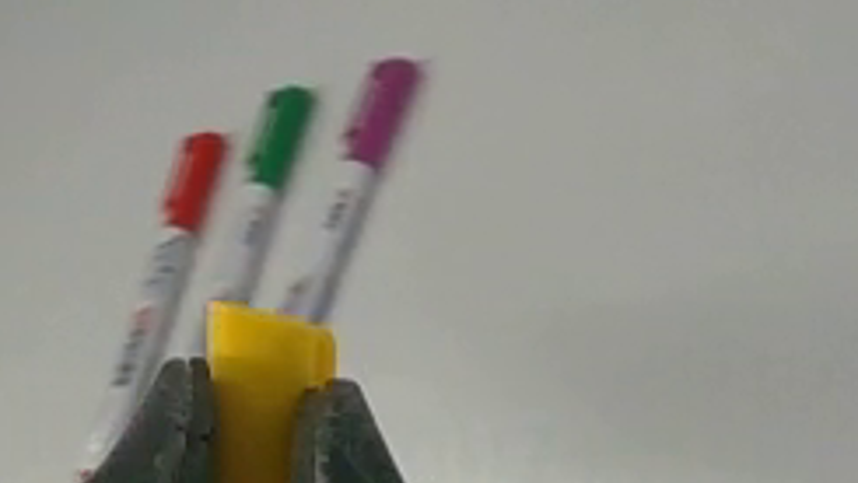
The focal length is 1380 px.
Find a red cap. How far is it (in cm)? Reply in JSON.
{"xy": [201, 159], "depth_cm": 50.3}
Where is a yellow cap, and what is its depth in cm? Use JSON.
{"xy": [271, 358], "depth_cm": 14.5}
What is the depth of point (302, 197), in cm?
47.1
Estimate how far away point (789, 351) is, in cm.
33.7
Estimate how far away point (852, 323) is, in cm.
33.1
